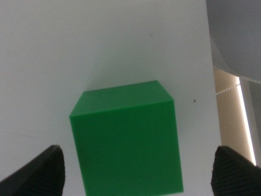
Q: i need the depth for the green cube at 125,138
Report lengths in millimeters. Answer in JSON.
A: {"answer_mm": 118}
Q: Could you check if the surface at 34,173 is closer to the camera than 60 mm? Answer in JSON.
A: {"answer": false}
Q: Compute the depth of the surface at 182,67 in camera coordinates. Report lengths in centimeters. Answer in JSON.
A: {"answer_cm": 17}
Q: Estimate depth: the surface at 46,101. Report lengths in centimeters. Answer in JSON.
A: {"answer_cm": 17}
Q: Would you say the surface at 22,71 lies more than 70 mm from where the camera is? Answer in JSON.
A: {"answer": true}
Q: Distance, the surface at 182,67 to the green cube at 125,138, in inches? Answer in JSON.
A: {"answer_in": 3}
